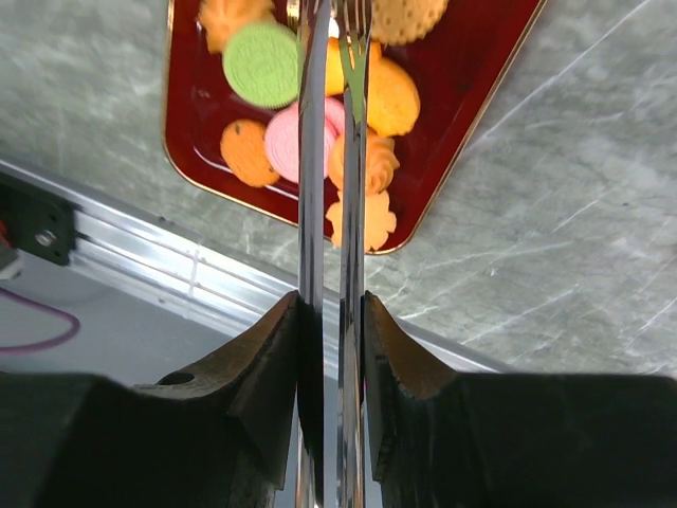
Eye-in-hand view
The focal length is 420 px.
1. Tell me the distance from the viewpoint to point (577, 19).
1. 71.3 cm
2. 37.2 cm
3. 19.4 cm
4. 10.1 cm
3
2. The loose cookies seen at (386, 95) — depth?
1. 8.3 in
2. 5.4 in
1
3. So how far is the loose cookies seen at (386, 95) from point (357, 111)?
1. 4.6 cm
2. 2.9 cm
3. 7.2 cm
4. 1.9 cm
3
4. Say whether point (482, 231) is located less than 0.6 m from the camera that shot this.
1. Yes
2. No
1
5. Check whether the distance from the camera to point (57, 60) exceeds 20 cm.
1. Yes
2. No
1
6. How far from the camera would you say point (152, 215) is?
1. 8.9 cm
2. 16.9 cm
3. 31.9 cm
3
